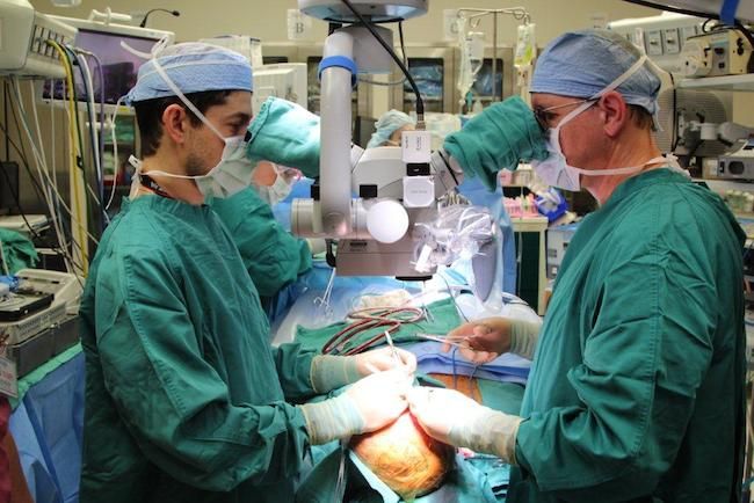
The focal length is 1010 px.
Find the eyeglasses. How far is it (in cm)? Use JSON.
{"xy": [548, 113], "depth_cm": 173.9}
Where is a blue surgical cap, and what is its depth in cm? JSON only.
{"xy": [594, 68], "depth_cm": 165.7}
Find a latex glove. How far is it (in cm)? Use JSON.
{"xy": [464, 422], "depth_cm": 174.1}
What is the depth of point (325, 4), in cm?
165.9
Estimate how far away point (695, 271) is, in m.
1.493
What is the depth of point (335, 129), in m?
1.651
